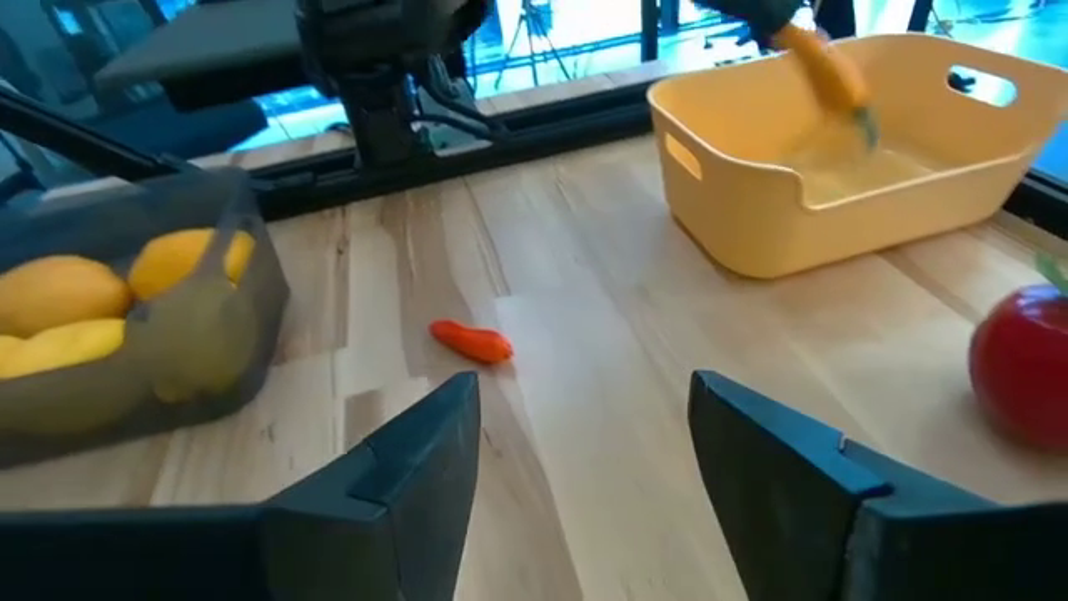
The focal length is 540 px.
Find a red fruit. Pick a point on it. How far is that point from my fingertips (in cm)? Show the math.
Where the fingertips would meet: pixel (597, 394), depth ≈ 10.9 cm
Red fruit: pixel (1018, 353), depth ≈ 19.3 cm
Forward = object depth − fingertip depth = 19.3 − 10.9 = 8.4 cm
Right of the fingertips ≈ 16.1 cm
Down from the fingertips ≈ 0.0 cm
Total distance = √(forward² + right² + down²) = √(8.4² + 16.1² + 0.0²) = 18.2 cm
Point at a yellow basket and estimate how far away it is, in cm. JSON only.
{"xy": [776, 219], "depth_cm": 27.1}
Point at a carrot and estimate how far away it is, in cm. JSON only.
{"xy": [484, 344], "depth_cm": 28.2}
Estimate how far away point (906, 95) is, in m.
0.369
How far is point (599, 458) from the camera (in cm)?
23.4
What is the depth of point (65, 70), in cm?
209.2
